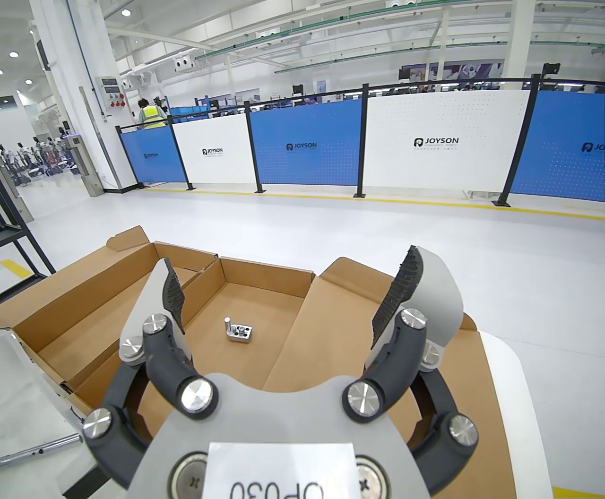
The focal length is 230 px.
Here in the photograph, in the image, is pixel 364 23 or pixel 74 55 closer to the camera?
pixel 74 55

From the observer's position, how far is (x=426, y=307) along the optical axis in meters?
0.079

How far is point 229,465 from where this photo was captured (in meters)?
0.047

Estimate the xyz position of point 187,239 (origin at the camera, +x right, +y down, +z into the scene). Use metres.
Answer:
(-0.851, -0.048, 2.063)

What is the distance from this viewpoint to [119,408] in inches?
2.73

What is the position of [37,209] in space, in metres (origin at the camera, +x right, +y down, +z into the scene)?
(-3.826, -0.571, 3.499)

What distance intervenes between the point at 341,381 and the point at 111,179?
5.253m

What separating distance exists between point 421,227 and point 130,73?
291.21 inches

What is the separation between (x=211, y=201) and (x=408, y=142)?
2.294 m

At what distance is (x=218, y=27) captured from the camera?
506.3 cm

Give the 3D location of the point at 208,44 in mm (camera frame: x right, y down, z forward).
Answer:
(-1748, -4864, 5293)

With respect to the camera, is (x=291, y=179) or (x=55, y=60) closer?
(x=291, y=179)

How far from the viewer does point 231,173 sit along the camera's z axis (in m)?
3.048

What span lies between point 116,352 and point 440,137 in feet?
8.190

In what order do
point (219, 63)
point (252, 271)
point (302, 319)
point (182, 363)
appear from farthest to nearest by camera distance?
1. point (219, 63)
2. point (252, 271)
3. point (302, 319)
4. point (182, 363)

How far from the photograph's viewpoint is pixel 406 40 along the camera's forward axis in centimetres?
454.1

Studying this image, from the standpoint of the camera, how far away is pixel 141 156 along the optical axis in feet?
12.344

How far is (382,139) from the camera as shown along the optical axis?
2.053 meters

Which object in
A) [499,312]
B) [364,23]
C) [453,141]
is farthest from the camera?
[364,23]

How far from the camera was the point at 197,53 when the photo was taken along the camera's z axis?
17.947 ft

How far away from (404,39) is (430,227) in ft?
18.034

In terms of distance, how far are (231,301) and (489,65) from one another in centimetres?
693.9

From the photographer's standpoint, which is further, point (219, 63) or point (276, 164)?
point (219, 63)
